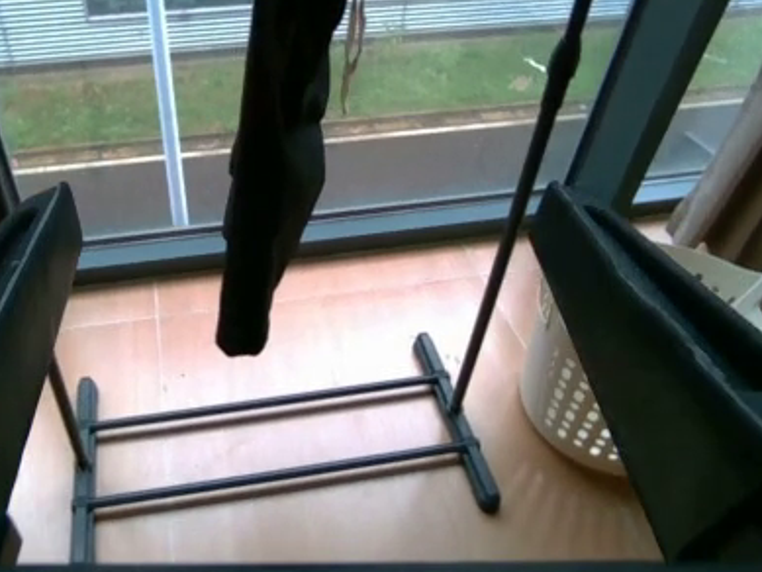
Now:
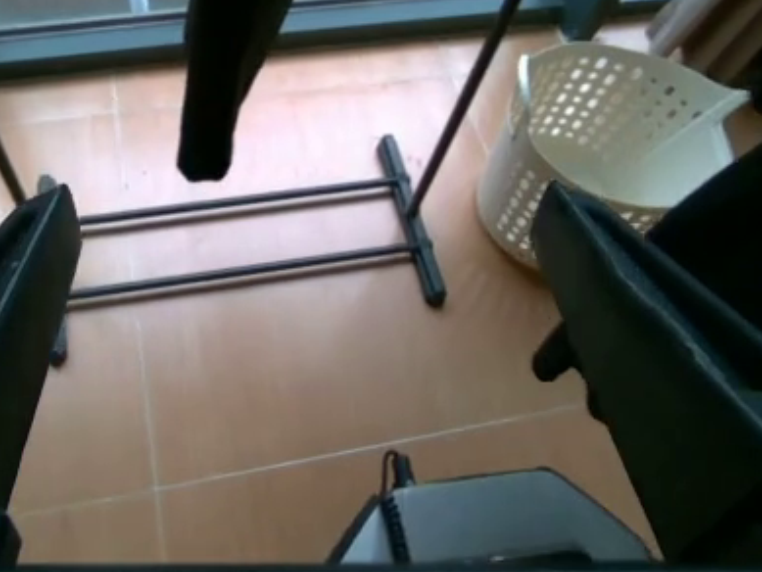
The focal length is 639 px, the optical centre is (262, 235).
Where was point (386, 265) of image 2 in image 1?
[434, 468]
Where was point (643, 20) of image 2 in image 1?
[660, 219]
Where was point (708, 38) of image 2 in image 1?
[728, 232]
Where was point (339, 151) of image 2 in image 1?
[375, 351]
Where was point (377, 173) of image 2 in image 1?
[415, 371]
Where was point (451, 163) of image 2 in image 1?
[489, 358]
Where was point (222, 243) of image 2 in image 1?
[260, 445]
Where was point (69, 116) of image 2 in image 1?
[113, 322]
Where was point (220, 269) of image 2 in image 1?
[258, 473]
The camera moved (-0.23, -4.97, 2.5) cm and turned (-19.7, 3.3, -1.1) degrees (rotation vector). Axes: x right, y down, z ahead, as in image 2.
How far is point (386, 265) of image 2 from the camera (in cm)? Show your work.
In image 1: (434, 468)
Lens distortion: small
Without the rotation = (434, 468) rotated by (19.7, -3.3, 1.1) degrees = (384, 240)
Disparity in y = 240 - 265 = -25 px
Pixels from centre = 240 - 235 = 5 px
Depth = (focal length * move down - pixels from centre * move ahead) / disparity = (639 * (-4.97) - 5 * 2.5) / (-25) = (-3175.83 - 12.5) / (-25) = -3188.33 / (-25) = 127.5 cm
